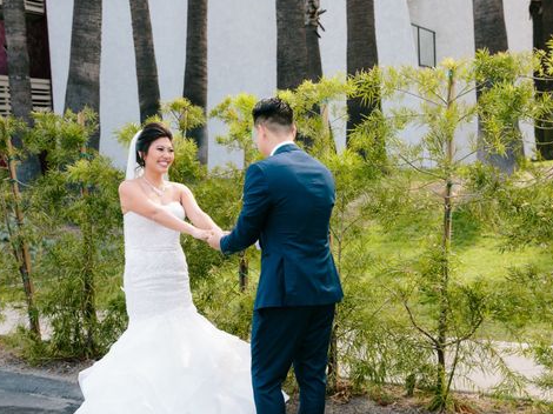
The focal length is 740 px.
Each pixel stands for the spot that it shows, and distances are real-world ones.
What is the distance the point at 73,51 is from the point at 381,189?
9043 millimetres

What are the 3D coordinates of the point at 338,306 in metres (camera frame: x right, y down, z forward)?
(0.45, 0.73, 5.37)

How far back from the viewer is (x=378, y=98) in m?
5.20

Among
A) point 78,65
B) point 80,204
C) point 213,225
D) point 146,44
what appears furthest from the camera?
point 146,44

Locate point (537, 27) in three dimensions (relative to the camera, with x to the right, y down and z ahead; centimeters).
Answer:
(697, -480, 1990)

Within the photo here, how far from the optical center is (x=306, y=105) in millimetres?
5487

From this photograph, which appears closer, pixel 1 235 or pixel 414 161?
pixel 414 161

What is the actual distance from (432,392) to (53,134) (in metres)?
4.07

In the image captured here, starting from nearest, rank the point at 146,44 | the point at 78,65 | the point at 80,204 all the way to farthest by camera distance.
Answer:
the point at 80,204 < the point at 78,65 < the point at 146,44

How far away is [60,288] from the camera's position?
6.76 metres

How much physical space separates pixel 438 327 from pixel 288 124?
182 cm

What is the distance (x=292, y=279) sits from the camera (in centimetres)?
411

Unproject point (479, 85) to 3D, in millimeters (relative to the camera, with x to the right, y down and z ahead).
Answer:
(1407, -843, 5145)

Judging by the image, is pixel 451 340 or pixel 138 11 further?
pixel 138 11

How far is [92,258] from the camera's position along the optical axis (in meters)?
6.72

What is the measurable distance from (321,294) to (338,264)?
1.37 meters

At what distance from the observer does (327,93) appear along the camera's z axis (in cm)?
536

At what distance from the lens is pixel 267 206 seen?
4.13 meters

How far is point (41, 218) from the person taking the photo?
7096 mm

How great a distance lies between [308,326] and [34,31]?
21955 millimetres

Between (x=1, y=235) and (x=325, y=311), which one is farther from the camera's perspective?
(x=1, y=235)

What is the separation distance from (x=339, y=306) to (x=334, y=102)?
152 cm

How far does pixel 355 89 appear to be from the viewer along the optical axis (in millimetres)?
5207
